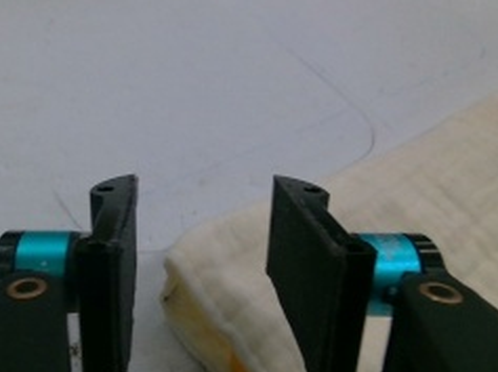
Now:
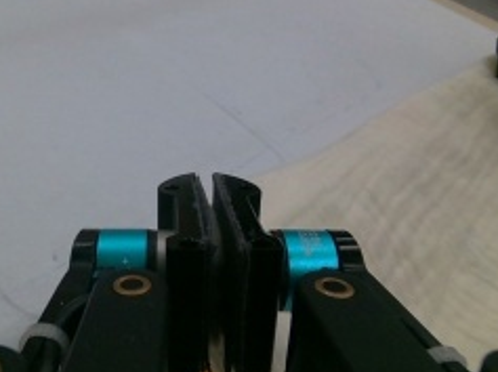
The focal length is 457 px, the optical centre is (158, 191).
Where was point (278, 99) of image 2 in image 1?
[367, 60]
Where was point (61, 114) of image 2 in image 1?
[140, 58]
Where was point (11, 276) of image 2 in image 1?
[82, 203]
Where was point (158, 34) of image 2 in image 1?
out of view
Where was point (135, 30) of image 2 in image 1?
out of view
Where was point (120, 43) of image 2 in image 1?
out of view
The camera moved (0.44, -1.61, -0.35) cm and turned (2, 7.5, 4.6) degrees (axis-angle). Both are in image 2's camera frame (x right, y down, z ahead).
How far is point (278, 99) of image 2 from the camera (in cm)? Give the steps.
In image 1: (367, 60)
Lens distortion: small
Corrected for the turn = (367, 60) rotated by (-2, -7.5, -4.6) degrees = (287, 70)
Parallax in y = 70 - 99 = -29 px
Pixels from centre = 70 - 191 = -121 px
Depth = (focal length * move down - pixels from centre * move ahead) / parallax = (457 * (-1.61) - (-121) * (-0.35)) / (-29) = (-735.77 - 42.35) / (-29) = -778.12 / (-29) = 26.8 cm
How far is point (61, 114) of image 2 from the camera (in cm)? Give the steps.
In image 1: (140, 58)
Lens distortion: small
Corrected for the turn = (140, 58) rotated by (-2, -7.5, -4.6) degrees = (70, 78)
Parallax in y = 78 - 114 = -36 px
Pixels from centre = 78 - 191 = -113 px
Depth = (focal length * move down - pixels from centre * move ahead) / parallax = (457 * (-1.61) - (-113) * (-0.35)) / (-36) = (-735.77 - 39.55) / (-36) = -775.32 / (-36) = 21.5 cm
